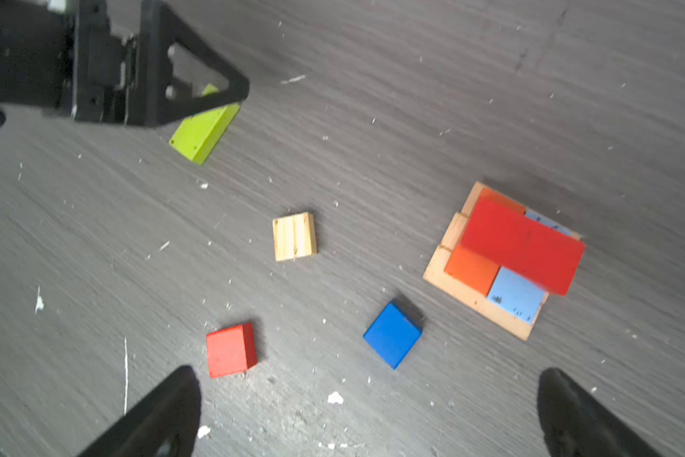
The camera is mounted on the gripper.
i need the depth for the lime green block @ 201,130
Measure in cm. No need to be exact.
31cm
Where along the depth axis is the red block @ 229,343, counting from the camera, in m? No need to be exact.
0.26m
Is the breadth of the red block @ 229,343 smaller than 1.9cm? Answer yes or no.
no
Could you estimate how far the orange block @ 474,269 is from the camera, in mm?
225mm
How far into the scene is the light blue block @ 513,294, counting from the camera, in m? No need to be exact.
0.22m
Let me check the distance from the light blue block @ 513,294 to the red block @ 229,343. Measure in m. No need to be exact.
0.20m
